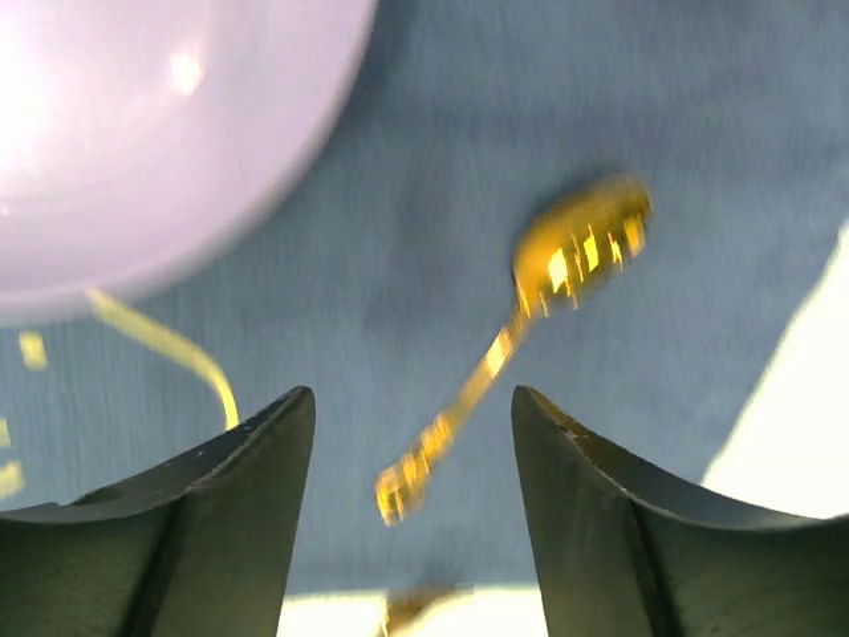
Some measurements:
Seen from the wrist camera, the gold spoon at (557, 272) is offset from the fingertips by 1.9 in right.
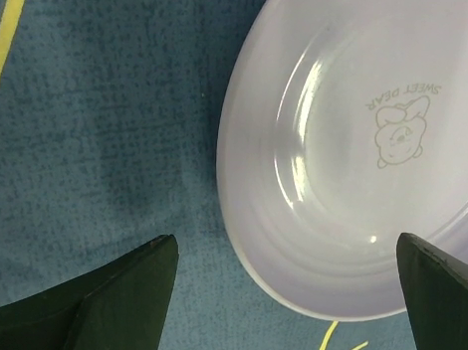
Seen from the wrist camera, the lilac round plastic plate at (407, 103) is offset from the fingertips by 2.3 in right.
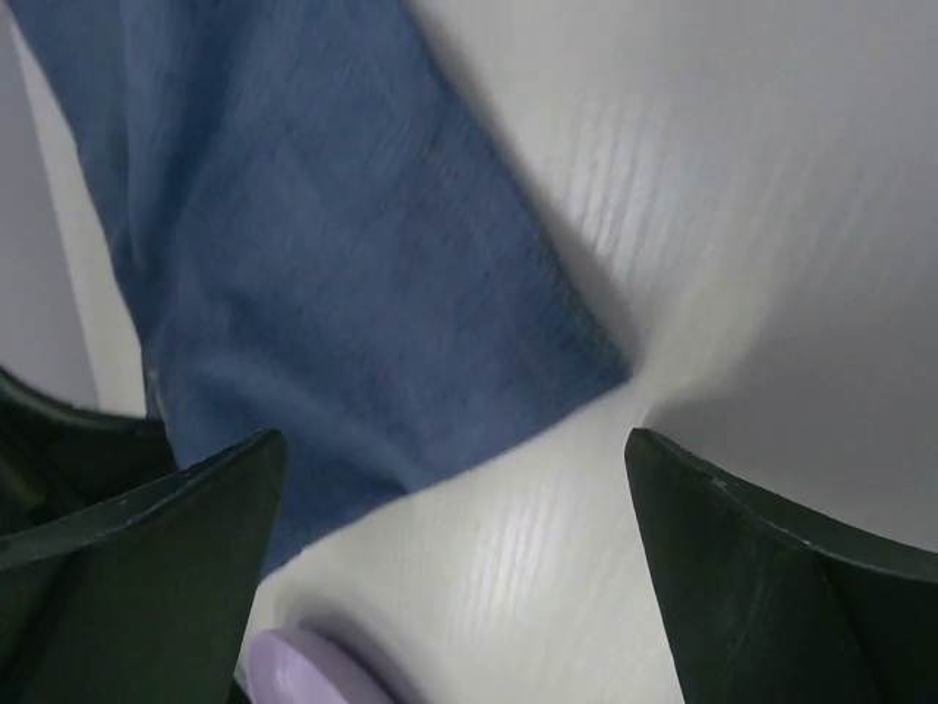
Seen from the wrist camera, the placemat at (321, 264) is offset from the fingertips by 1.9 in left.
